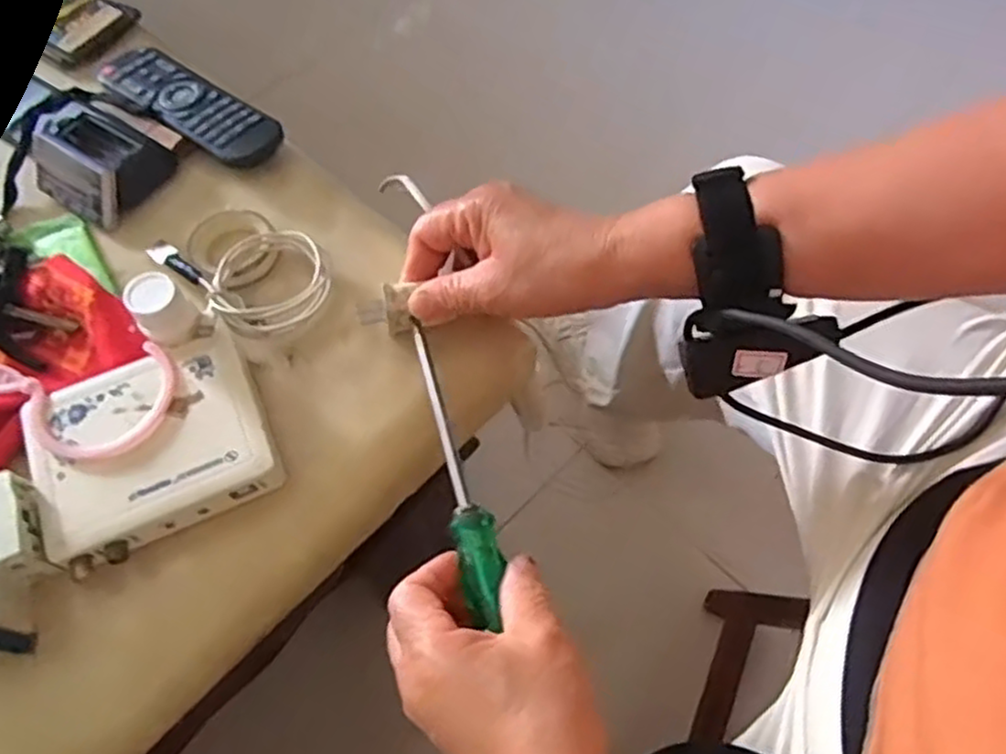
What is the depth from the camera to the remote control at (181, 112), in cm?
48.0
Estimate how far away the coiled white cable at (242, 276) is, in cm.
41.7
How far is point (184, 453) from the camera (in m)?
0.353
